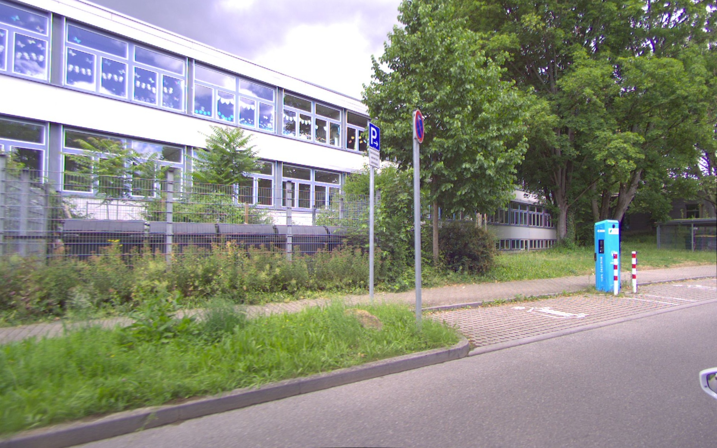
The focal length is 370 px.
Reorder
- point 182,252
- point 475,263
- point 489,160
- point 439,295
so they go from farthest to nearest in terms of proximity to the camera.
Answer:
point 475,263, point 489,160, point 439,295, point 182,252

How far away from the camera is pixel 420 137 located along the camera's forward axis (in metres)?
5.00

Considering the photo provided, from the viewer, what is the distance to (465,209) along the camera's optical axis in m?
9.53

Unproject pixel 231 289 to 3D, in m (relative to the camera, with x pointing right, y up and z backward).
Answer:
(-2.34, -1.09, -6.63)

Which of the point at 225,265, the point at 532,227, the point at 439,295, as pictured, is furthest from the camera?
the point at 532,227

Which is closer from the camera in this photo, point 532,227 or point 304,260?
point 304,260

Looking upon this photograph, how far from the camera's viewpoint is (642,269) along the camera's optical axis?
13.6 m

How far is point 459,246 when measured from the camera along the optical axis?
10877 millimetres

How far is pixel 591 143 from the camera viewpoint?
17.5 m

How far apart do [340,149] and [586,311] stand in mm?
18238

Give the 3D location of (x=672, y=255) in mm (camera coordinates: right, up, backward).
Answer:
(15659, -1385, -18527)

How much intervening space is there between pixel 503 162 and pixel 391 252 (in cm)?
366

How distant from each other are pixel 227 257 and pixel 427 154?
20.2 ft

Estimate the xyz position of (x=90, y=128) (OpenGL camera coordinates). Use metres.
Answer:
(-10.52, 3.66, -14.28)

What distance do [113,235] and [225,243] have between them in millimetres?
2073

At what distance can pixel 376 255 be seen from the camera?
8618 mm

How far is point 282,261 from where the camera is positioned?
752cm

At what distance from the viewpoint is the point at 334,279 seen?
8.10m

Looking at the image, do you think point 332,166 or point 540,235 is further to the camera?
point 540,235

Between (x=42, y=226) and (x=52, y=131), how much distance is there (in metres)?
7.01

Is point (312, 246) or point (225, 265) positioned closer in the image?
point (225, 265)

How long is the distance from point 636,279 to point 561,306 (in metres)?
5.73

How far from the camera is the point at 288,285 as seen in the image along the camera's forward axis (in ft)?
24.6
